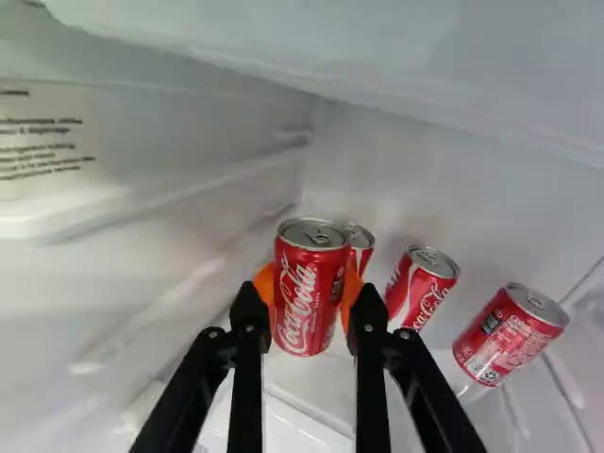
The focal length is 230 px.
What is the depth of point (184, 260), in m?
0.16
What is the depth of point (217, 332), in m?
0.12
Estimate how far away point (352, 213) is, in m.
0.32
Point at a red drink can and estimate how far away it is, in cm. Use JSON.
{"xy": [521, 320], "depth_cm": 19.7}
